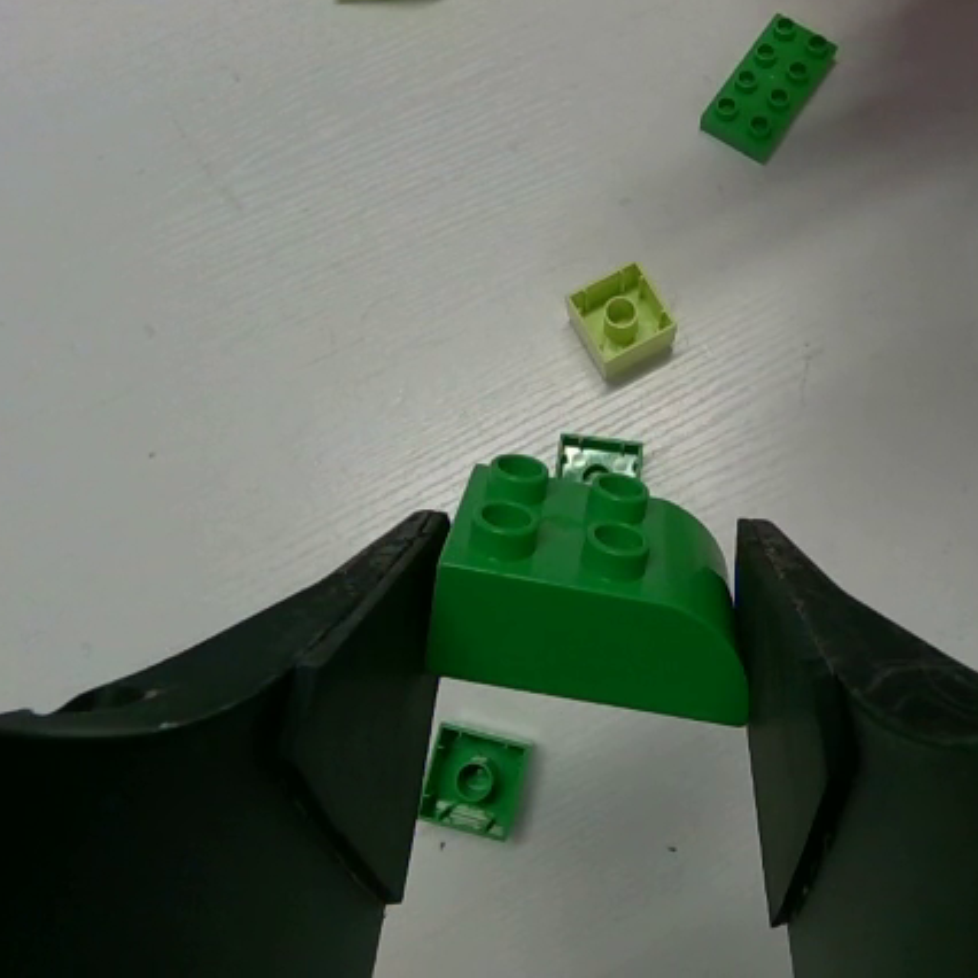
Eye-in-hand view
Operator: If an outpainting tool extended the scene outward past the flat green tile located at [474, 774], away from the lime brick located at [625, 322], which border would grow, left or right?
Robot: left
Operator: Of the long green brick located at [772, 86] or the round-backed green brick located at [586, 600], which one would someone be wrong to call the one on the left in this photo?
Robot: the long green brick
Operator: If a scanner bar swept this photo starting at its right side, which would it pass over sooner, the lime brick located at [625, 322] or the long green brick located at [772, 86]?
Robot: the long green brick
